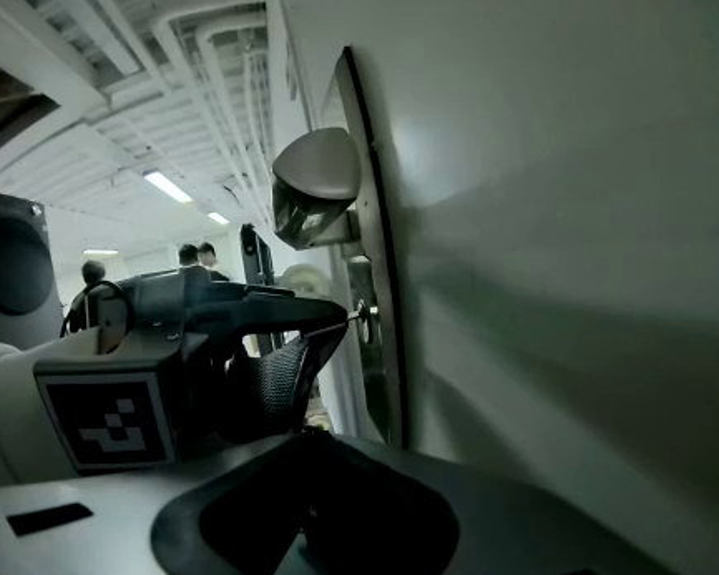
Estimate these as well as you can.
1. Could you estimate how far the spot at (231, 125) is from the camera (inches)?
66.9
2. Is the spot at (377, 373) in front of the spot at (518, 178), as seen from the camera? (Y/N)
N
3. Where along the depth axis is the spot at (97, 203), counting from the camera (inches)?
82.5
4. Which is the more distant of the spot at (530, 427) and the spot at (489, 426)?
spot at (489, 426)
